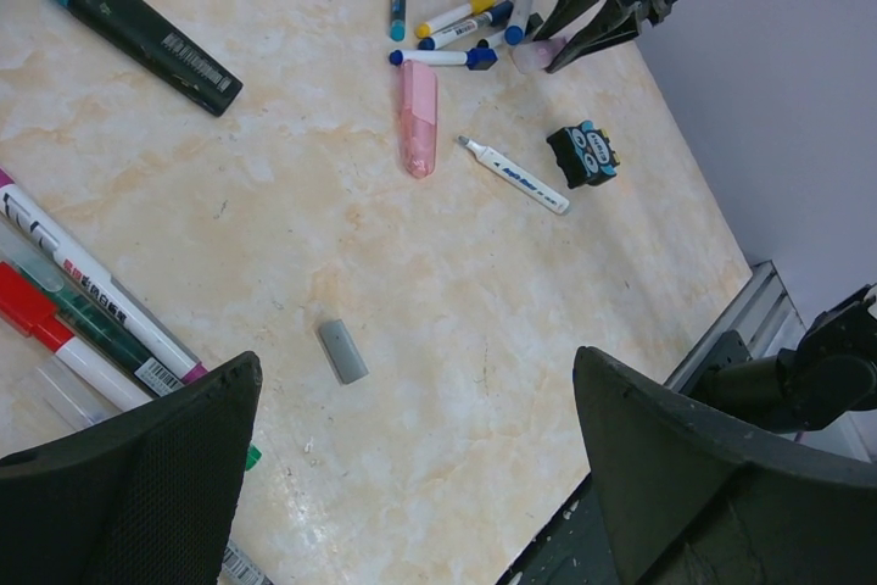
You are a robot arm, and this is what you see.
- Could you estimate how far the pink translucent highlighter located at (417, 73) is from the camera?
[1] 21.8 centimetres
[2] 13.9 centimetres
[3] 8.8 centimetres
[4] 34.3 centimetres
- [4]
